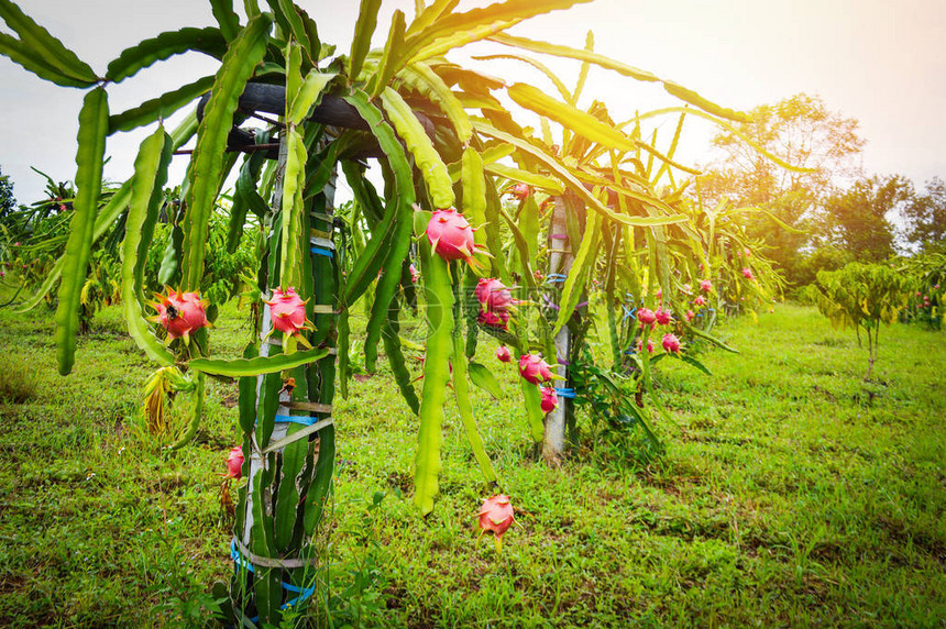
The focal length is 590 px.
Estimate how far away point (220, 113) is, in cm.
123.1
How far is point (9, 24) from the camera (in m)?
1.179
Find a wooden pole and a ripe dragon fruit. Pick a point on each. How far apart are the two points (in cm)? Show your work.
Wooden pole: pixel (562, 338), depth ≈ 327.8 cm
Ripe dragon fruit: pixel (179, 313), depth ≈ 124.2 cm
Difference across the image ≈ 111.9 cm
Depth difference = 327.8 - 124.2 = 203.6 cm
Distance = √(difference across the image² + depth difference²) = √(111.9² + 203.6²) = 232.3 cm
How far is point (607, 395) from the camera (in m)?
3.583
